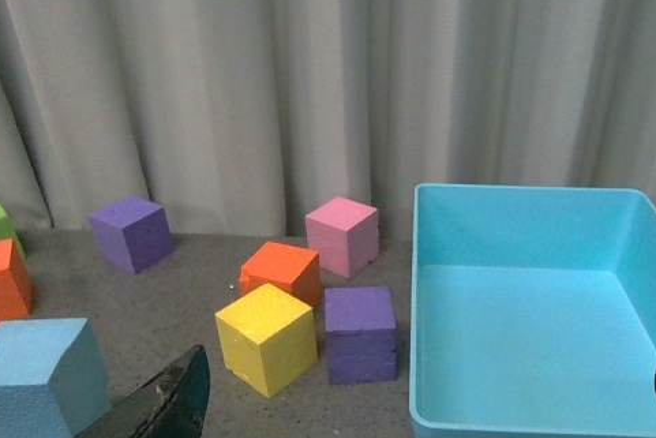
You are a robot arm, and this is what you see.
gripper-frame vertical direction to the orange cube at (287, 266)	down
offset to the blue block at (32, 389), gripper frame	218 mm to the left, then 173 mm down, then 160 mm forward
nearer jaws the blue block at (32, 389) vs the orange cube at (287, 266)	the blue block
